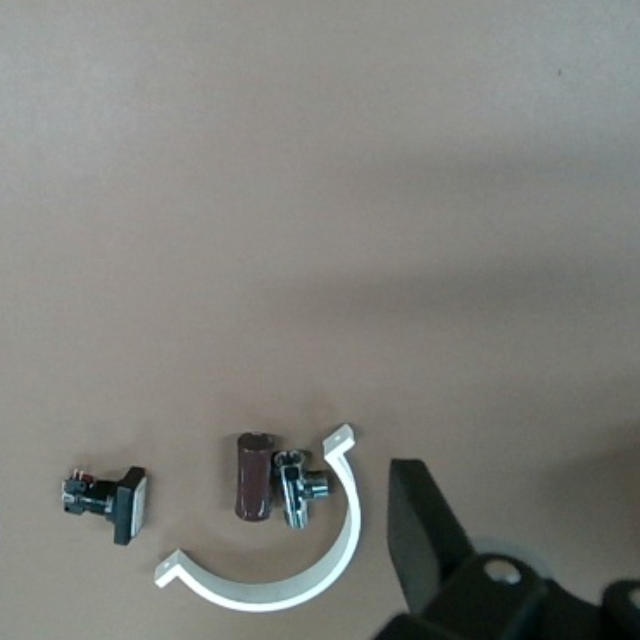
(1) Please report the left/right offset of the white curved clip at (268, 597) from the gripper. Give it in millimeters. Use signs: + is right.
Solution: 38
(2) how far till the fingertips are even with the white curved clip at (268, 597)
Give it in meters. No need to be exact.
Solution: 0.35
